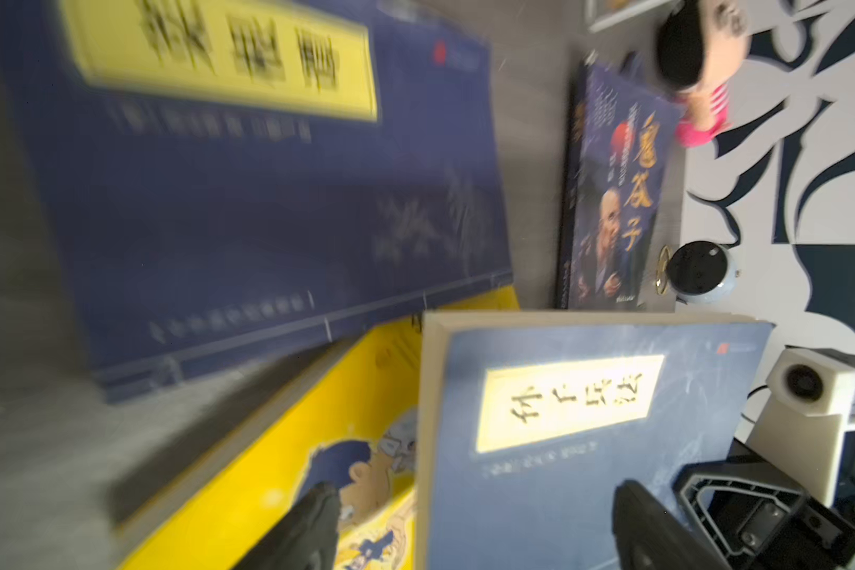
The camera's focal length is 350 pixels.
Q: Once the picture is rotated 180 degrees, which would have the larger top-origin y pixel value, the yellow shelved book seen at (332, 430) or the navy shelved book seen at (262, 148)?
A: the navy shelved book
Q: Which direction, right or left, do you sweep the yellow shelved book seen at (332, 430) to get it farther from the gripper, as the camera sees it?
A: left
Q: Would a small pan to the left move the navy shelved book seen at (262, 148) closer to the edge of the picture?
A: no
